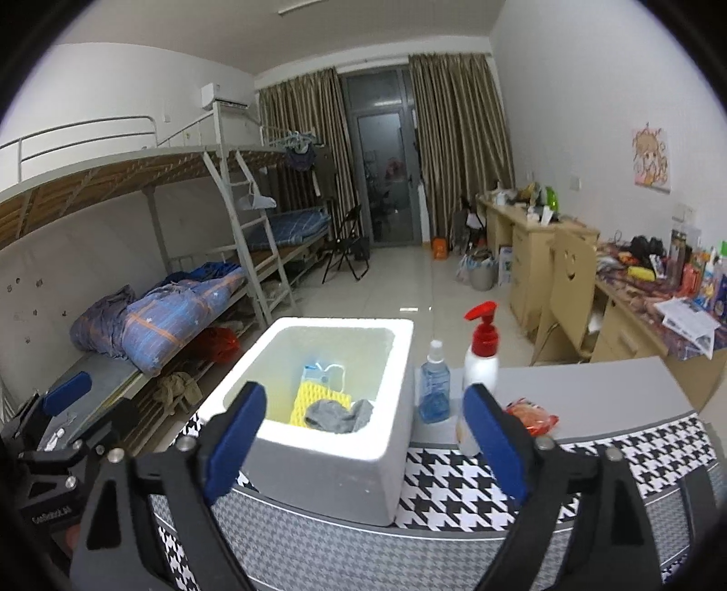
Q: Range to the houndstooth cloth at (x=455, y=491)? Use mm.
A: About 261 mm from the camera.
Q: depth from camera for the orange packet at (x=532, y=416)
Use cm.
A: About 30.5 cm.
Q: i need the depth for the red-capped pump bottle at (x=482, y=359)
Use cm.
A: Depth: 25.5 cm.
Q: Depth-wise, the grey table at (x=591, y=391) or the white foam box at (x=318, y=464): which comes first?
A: Going with the white foam box.
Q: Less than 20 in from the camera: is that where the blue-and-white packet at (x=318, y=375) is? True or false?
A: True
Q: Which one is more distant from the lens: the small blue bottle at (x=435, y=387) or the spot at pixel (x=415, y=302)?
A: The spot at pixel (x=415, y=302) is more distant.
